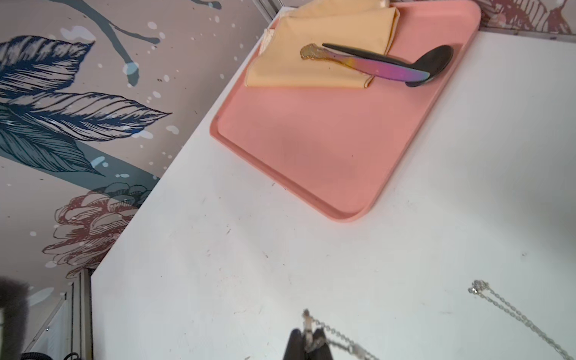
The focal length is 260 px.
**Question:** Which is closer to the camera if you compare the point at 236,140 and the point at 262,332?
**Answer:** the point at 262,332

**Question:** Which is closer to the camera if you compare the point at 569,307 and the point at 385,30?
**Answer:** the point at 569,307

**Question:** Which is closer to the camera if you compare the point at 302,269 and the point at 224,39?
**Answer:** the point at 302,269

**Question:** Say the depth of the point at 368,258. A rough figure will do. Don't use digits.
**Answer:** twenty-four centimetres

